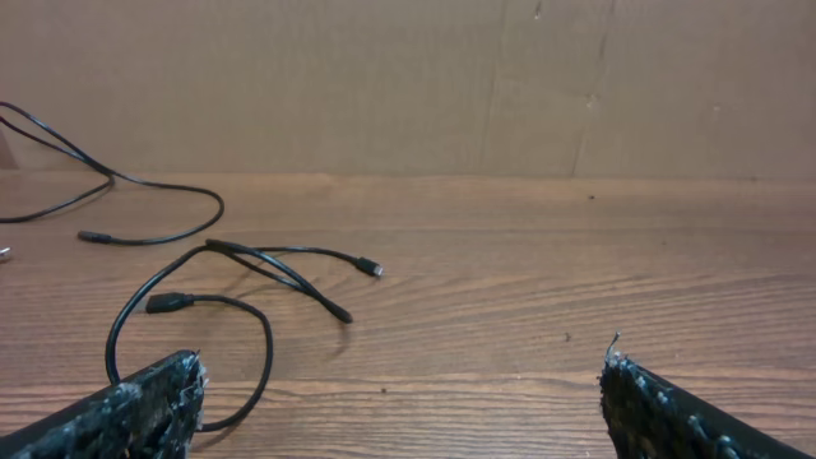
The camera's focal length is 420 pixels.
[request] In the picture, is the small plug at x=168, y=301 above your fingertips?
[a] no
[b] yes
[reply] b
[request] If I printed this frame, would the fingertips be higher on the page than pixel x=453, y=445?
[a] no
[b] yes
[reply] b
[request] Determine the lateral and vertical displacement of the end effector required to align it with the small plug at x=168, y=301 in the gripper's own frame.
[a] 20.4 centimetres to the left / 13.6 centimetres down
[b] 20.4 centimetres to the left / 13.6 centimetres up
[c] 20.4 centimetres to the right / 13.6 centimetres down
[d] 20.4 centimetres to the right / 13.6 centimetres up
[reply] a
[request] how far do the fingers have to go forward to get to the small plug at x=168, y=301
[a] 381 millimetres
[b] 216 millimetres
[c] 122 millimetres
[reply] b
